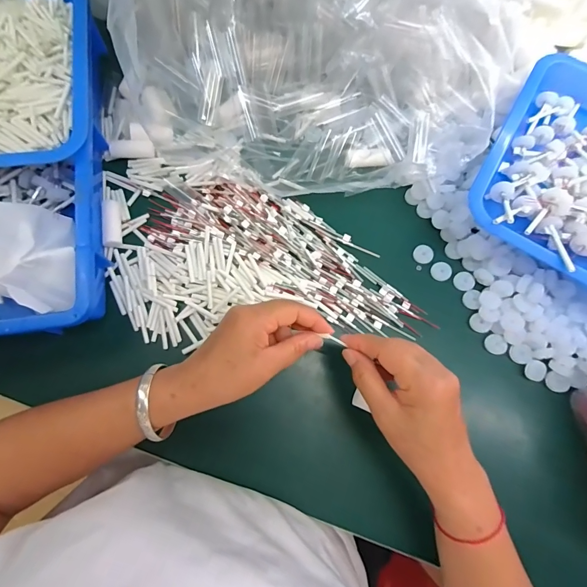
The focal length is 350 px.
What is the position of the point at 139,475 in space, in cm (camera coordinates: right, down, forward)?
(-13.2, 15.3, 30.2)

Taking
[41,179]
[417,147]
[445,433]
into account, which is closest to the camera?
[445,433]

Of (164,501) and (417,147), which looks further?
(417,147)

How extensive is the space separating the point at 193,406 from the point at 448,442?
0.190 m

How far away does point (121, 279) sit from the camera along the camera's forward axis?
0.373m

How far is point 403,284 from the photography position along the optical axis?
0.409 m

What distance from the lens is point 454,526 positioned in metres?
0.283

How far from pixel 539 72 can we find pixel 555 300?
9.98 inches

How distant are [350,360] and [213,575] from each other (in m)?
0.177

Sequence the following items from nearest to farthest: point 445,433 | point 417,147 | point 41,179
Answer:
point 445,433 → point 41,179 → point 417,147

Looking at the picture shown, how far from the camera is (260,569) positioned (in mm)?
256

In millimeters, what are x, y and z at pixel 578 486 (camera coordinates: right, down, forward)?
(281, 190, 392)

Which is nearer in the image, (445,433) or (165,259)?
(445,433)

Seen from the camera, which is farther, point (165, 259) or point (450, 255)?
point (450, 255)

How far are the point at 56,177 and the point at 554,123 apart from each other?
0.553m

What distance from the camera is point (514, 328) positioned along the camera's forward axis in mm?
393

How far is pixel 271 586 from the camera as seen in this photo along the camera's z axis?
0.804ft

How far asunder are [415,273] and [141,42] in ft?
1.289

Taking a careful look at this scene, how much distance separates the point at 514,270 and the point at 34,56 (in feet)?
1.808

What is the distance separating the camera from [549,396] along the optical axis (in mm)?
398

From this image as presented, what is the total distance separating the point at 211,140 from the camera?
1.356ft

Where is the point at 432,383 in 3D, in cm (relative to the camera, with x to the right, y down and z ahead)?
(9.9, 6.4, 27.2)

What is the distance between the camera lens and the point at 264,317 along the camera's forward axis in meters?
0.284
